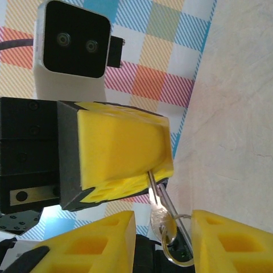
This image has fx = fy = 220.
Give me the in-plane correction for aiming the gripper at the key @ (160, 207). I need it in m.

left: 0.001 metres, then up: 0.003 metres

